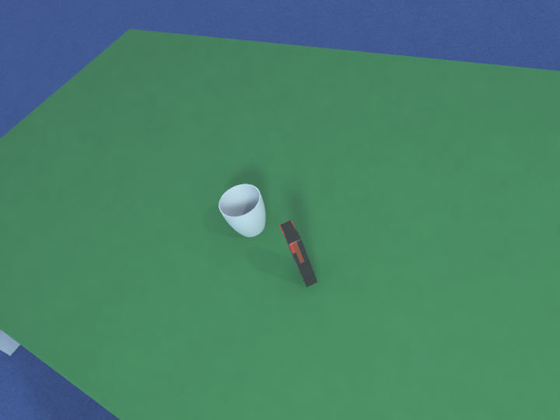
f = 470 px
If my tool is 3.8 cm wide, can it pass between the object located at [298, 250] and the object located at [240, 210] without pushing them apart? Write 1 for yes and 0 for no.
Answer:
1
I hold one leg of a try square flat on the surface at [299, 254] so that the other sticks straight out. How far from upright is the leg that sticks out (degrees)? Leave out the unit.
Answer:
90
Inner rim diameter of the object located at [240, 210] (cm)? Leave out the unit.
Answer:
4.4
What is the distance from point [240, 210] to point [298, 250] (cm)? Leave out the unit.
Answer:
13.5
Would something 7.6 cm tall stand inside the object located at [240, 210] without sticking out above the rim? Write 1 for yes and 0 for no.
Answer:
0
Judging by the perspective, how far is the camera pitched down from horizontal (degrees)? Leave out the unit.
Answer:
47
